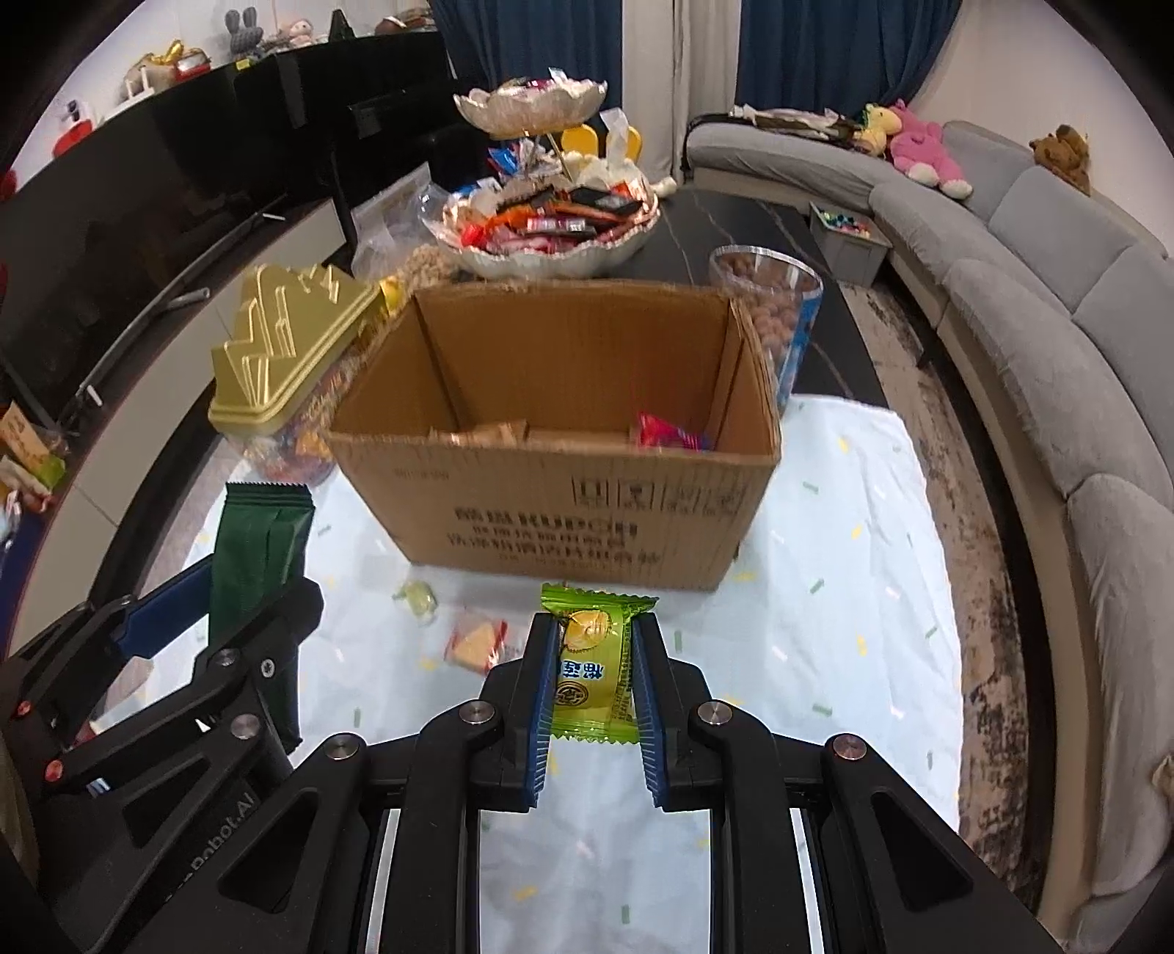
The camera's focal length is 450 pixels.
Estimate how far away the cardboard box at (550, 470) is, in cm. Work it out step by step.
Real span ≈ 20.0 cm
Endpoints: (541, 577), (568, 282)
Span in pixels = sqrt((568 - 541)^2 + (577 - 282)^2) = 296 px
Depth = focal length * real span / span in pixels = 450 * 20.0 / 296 = 30.4 cm
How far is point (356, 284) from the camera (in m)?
0.38
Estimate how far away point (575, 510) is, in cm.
23.2
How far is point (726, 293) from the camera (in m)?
0.27
